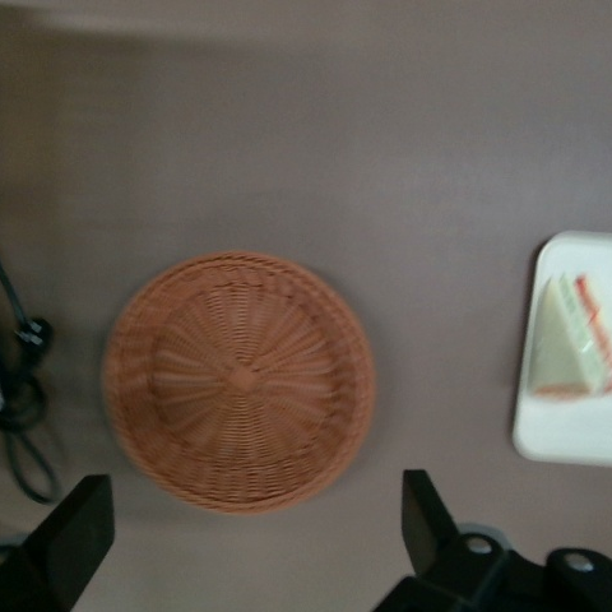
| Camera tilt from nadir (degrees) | 7° |
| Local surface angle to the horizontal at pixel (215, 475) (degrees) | 39° |
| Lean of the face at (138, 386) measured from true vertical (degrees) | 34° |
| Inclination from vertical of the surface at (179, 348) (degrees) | 85° |
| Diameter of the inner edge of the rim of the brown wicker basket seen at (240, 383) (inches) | 11 inches |
